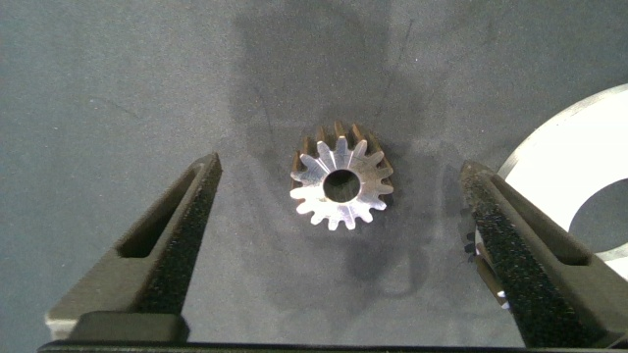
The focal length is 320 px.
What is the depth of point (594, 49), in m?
0.137
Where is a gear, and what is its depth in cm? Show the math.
Position in the image: (340, 184)
Edges: (291, 176), (388, 176)
Apparent size = 388 − 291 = 97 px
Real size ≈ 4.1 cm
Depth = focal length × real size / apparent size = 320 × 4.1 / 97 = 13.5 cm
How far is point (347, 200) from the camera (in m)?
0.143
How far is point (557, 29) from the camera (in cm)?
13.4
